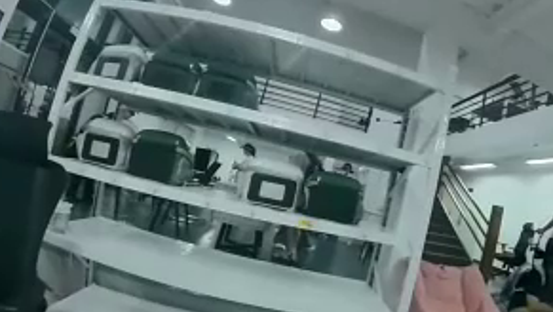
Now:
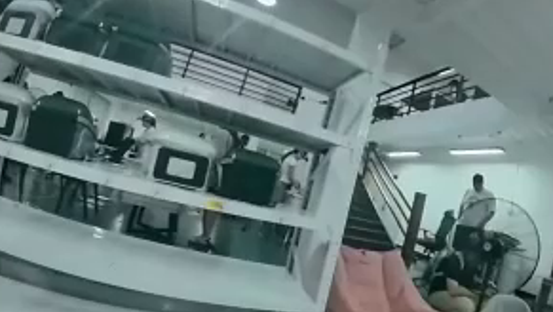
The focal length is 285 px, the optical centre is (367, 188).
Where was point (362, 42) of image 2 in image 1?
[430, 62]
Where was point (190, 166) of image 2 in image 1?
[280, 189]
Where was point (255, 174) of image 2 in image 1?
[339, 194]
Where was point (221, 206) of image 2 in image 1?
[309, 224]
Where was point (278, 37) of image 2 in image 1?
[351, 66]
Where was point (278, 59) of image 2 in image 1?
[353, 86]
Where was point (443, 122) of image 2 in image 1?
[518, 131]
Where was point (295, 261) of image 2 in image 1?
[375, 276]
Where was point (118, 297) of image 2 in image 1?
[209, 307]
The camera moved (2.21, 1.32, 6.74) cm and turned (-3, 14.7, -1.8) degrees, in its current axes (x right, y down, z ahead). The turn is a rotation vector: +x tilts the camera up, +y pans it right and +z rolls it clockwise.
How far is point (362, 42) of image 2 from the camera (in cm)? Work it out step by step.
Match in image 1: (430, 62)
Lens distortion: too large to triangulate
Depth by eye: about 206.8 cm
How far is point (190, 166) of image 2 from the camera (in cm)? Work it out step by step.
Match in image 1: (280, 189)
Lens distortion: too large to triangulate
Depth by eye: about 118.1 cm
